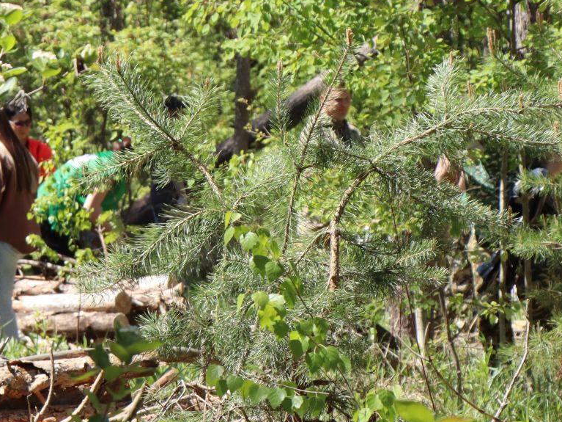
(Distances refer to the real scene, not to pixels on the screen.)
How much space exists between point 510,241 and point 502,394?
7.55 feet

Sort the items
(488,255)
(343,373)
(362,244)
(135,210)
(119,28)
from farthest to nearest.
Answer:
(119,28), (135,210), (488,255), (362,244), (343,373)

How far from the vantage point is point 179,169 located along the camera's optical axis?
877 cm

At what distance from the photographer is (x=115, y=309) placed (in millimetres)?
15685

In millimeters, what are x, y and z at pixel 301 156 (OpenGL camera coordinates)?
(70, 186, -8428)

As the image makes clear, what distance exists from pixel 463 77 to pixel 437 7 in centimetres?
492

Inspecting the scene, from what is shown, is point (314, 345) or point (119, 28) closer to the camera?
point (314, 345)

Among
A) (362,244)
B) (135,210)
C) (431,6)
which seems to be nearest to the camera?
(362,244)

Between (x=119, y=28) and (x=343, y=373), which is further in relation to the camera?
(x=119, y=28)

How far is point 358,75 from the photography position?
15.8 metres

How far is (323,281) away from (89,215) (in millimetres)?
9220

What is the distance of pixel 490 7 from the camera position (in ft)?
50.6

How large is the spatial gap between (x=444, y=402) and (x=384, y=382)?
0.55m

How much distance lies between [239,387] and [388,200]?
409cm

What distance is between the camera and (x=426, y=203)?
902 cm

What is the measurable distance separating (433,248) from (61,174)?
912 centimetres

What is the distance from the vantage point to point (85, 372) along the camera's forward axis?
36.0 ft

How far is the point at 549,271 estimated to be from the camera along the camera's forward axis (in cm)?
1353

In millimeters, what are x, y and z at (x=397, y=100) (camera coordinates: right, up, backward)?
(719, 685, -15206)

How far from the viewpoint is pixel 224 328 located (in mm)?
8387

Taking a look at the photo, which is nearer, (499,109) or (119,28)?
(499,109)

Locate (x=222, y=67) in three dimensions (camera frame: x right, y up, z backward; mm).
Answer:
(-952, 2338, -39841)

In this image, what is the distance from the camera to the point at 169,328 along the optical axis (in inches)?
338
